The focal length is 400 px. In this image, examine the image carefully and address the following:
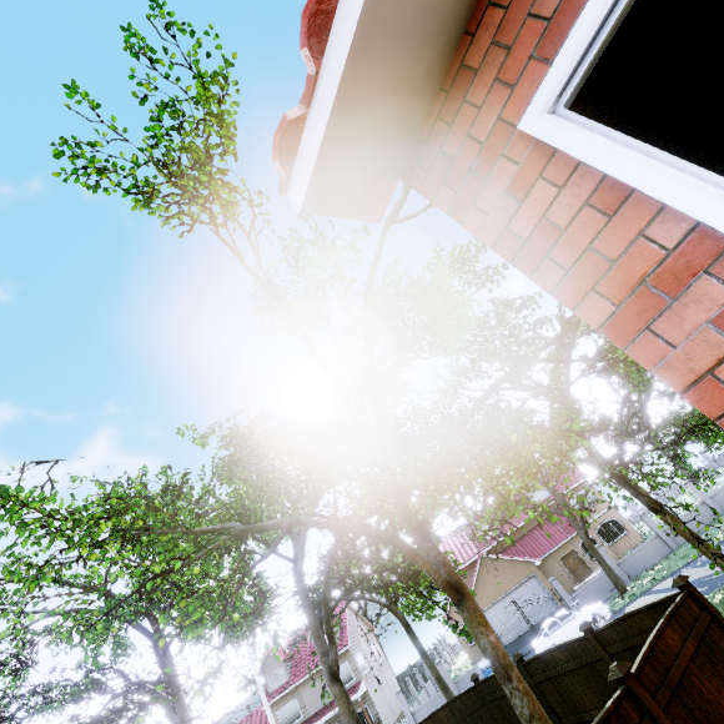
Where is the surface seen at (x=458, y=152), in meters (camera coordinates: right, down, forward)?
(0.51, -1.11, 2.12)

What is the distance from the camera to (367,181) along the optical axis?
234cm

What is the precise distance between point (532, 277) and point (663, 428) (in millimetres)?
16165

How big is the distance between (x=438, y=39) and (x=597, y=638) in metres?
12.9

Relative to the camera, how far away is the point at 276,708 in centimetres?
3212

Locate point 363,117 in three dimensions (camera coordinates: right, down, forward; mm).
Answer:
(6, -1268, 2054)

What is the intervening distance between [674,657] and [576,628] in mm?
17986

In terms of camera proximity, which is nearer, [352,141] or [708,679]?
[352,141]

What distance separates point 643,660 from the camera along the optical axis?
693 cm

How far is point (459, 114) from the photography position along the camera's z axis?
6.85ft

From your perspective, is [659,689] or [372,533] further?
[372,533]

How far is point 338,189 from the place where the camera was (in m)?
2.27

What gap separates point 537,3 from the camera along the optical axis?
1.74m

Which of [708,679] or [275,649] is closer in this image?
[275,649]

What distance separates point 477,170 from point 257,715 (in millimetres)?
47061

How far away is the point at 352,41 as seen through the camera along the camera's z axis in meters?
1.77

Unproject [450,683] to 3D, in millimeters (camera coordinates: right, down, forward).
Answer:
(5591, 20632, 26256)

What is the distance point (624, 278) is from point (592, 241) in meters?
0.20

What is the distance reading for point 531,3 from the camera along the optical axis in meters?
1.76

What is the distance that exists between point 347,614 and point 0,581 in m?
25.6

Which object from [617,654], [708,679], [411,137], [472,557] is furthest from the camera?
[472,557]

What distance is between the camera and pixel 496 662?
8023mm

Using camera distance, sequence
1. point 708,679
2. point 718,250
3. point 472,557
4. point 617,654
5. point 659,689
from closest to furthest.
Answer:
point 718,250 → point 659,689 → point 708,679 → point 617,654 → point 472,557
